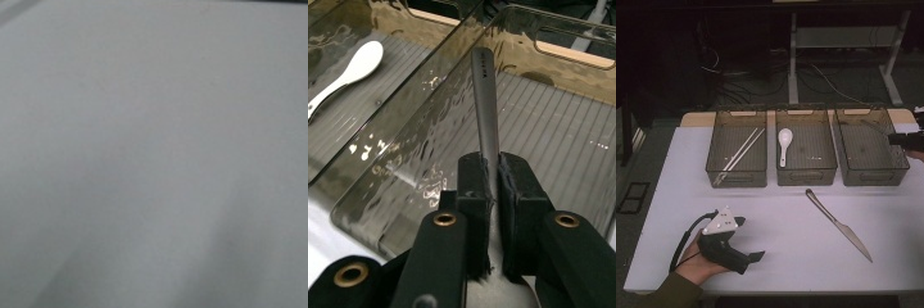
Prompt: How far from the camera would you say the point at x=286, y=190 is? No need to be exact. Tell me briefly.
Response: Approximately 7 inches.

Prompt: camera to the point at x=27, y=203 longer than camera to the point at x=226, y=147? Reply YES or NO.
Response: NO

Prompt: At what distance from the camera does the point at x=226, y=70 appear? No need to be exact. Tell me briefly.
Response: Approximately 8 inches.

Prompt: Distance of the point at x=249, y=227 from the lens? No need to be exact. Tell me briefly.
Response: 6 inches from the camera.

Prompt: What's the depth of the point at x=68, y=16 in this frame? No need to be exact. Tell me briefly.
Response: 9 inches, roughly.

Prompt: Tell me how far it is between the point at x=226, y=70 and the point at x=161, y=24. No need to be exact. Tell me briefly.
Response: About 2 inches, straight-line.

Prompt: Are the camera and the point at x=161, y=24 more than 6.5 inches apart? Reply YES or NO.
Response: YES

